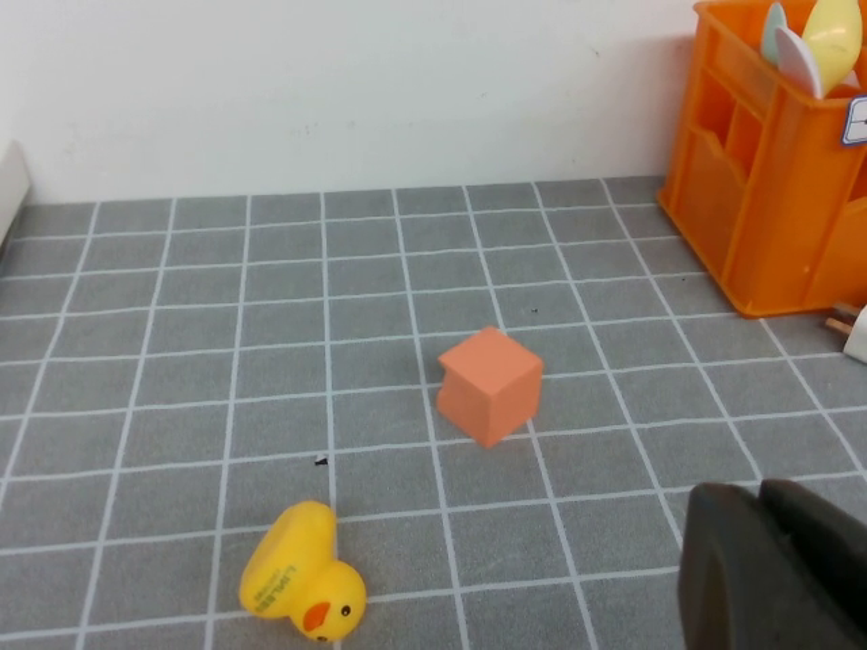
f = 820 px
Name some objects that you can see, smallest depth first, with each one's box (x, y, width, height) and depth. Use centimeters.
- yellow rubber duck: [238, 501, 128, 141], 30.5 cm
- orange cube: [438, 328, 105, 120], 37.9 cm
- orange plastic basket: [660, 0, 207, 317], 43.5 cm

